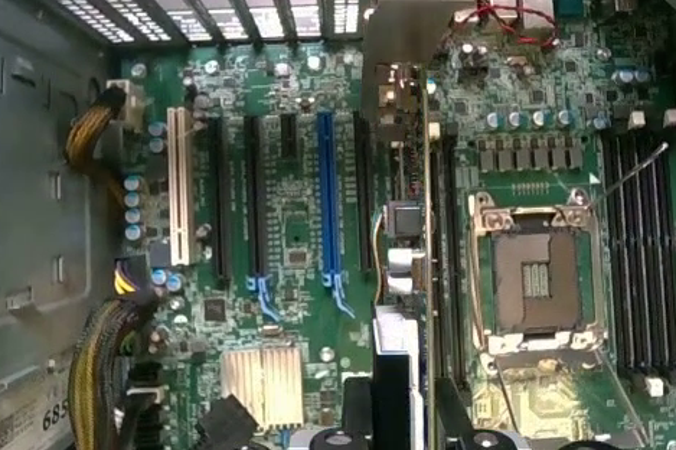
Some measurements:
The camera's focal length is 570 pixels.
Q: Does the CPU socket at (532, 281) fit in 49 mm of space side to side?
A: No
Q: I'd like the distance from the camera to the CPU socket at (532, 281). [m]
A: 0.323 m
